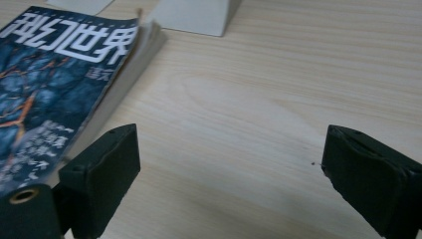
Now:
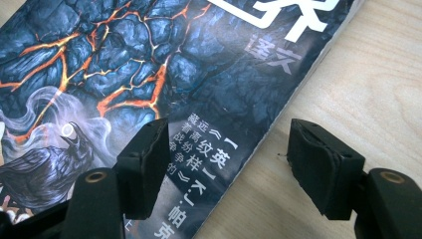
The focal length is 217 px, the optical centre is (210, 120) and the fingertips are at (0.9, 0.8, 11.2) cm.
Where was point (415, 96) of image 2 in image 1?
[194, 80]
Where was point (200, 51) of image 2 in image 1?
[58, 83]
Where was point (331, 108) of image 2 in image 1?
[146, 98]
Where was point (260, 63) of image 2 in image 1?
[93, 80]
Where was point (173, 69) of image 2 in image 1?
[37, 97]
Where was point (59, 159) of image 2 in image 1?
out of view
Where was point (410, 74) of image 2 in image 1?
[190, 70]
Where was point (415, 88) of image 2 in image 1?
[194, 76]
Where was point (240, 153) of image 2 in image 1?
[73, 134]
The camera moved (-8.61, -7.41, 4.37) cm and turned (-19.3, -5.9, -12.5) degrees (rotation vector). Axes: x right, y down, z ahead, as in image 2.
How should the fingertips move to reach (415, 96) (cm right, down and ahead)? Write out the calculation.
Same point in image 1: (194, 80)
Lens distortion: small
With the camera's turn undone = (194, 80) rotated by (19.3, 5.9, 12.5) degrees = (235, -4)
Parallax in x = 235 - 415 = -180 px
Pixels from centre = 235 - 210 = 25 px
Depth = (focal length * move right - pixels from centre * move ahead) / parallax = (217 * (-8.61) - 25 * 4.37) / (-180) = (-1868.37 - 109.25) / (-180) = -1977.62 / (-180) = 11.0 cm
Right of the camera = (x - centre x) * depth / focal length = (415 - 210) * 11.0 / 217 = 10.4 cm
Down from the camera = (y - centre y) * depth / focal length = (96 - 120) * 11.0 / 217 = -1.2 cm
From the fingertips = (right, down, depth) - fingertips = (10.4, -1.2, 11.0) - (0.9, 0.8, 11.2) = (9.5, -2.0, -0.2) cm
Would closing now pinch that exact spot? no
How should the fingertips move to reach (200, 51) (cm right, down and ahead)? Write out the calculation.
Same point in image 1: (58, 83)
Lens distortion: small
With the camera's turn undone = (58, 83) rotated by (19.3, 5.9, 12.5) degrees = (90, -29)
Parallax in x = 90 - 200 = -110 px
Pixels from centre = 90 - 210 = -120 px
Depth = (focal length * move right - pixels from centre * move ahead) / parallax = (217 * (-8.61) - (-120) * 4.37) / (-110) = (-1868.37 - (-524.4)) / (-110) = -1343.97 / (-110) = 12.2 cm
Right of the camera = (x - centre x) * depth / focal length = (200 - 210) * 12.2 / 217 = -0.6 cm
Down from the camera = (y - centre y) * depth / focal length = (51 - 120) * 12.2 / 217 = -3.9 cm
From the fingertips = (right, down, depth) - fingertips = (-0.6, -3.9, 12.2) - (0.9, 0.8, 11.2) = (-1.5, -4.7, 1.0) cm
Would closing now pinch that exact spot? no
